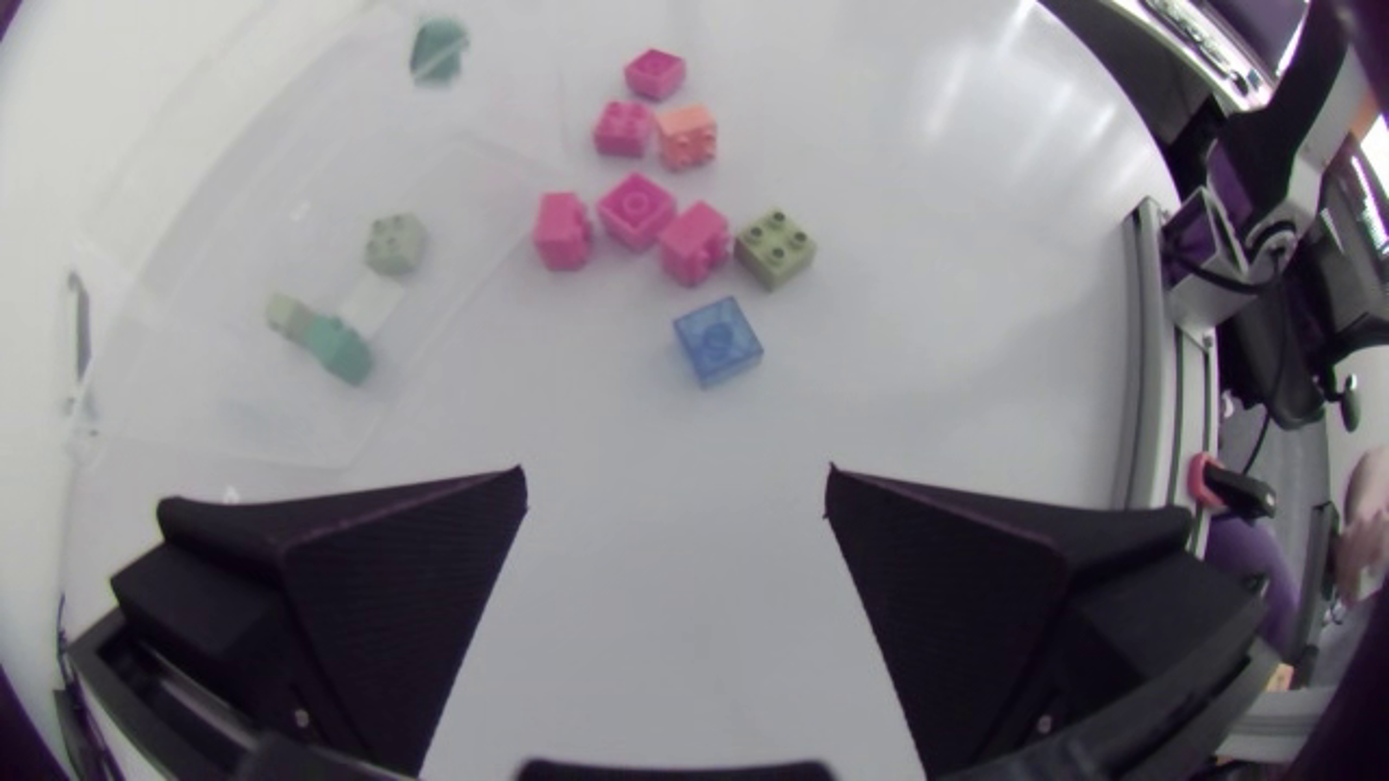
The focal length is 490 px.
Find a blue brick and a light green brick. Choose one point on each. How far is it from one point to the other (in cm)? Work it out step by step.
Blue brick: at (717, 335), depth ≈ 22.5 cm
Light green brick: at (773, 248), depth ≈ 23.9 cm
Gap in the image plane ≈ 5.3 cm
Depth gap = 23.9 - 22.5 = 1.4 cm
Total distance = sqrt(gap in the image plane^2 + depth gap^2) = sqrt(5.3^2 + 1.4^2) = 5.5 cm
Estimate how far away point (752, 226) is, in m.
0.24
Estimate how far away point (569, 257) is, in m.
0.25
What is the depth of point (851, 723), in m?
0.17
